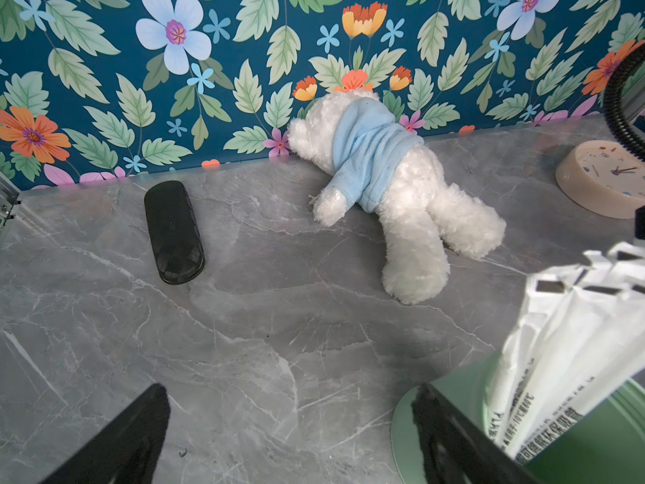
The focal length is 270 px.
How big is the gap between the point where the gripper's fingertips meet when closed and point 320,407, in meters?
0.215

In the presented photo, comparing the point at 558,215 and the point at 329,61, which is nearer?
the point at 329,61

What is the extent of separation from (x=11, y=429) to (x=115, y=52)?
41.6 cm

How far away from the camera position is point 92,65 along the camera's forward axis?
0.321m

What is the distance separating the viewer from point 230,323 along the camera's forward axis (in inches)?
12.47

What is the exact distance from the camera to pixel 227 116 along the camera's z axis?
16.32 inches

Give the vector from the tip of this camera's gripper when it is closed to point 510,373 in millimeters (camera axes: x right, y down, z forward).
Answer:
(98, 8, 44)

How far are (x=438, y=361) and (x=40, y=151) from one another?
622mm

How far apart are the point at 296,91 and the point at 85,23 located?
0.883 feet

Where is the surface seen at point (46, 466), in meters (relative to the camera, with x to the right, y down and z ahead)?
(-0.262, 0.200, 0.229)

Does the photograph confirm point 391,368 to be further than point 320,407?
Yes

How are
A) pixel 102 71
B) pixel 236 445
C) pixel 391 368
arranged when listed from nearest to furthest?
1. pixel 236 445
2. pixel 391 368
3. pixel 102 71

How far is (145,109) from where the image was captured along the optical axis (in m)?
0.374

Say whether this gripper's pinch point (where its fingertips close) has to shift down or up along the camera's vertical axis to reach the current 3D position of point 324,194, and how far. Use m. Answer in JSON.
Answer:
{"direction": "up", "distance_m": 0.108}

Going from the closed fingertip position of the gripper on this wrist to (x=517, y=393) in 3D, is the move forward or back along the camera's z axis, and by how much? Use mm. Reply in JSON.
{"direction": "forward", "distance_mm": 52}

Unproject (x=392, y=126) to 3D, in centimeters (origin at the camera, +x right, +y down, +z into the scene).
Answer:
(8.6, -13.7, 35.4)

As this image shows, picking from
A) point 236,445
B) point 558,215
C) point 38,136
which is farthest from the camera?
point 558,215

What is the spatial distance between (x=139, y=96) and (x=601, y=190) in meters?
0.677

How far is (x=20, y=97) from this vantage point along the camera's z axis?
1.054ft

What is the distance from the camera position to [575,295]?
0.396 ft

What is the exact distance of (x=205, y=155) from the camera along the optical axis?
45.1cm

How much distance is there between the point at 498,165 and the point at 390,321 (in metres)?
0.355

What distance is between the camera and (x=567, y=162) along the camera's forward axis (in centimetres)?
46.9

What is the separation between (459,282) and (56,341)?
1.644 feet

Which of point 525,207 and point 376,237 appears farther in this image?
point 525,207

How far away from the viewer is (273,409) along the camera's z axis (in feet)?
0.898

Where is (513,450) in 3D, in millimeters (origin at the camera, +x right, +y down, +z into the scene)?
(99, 102, 152)
